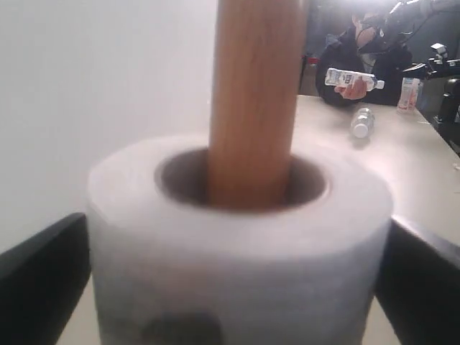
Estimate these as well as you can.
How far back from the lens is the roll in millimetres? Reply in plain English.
Looks like 68 millimetres.
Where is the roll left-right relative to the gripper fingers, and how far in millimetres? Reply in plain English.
Estimate: 9 millimetres to the left.
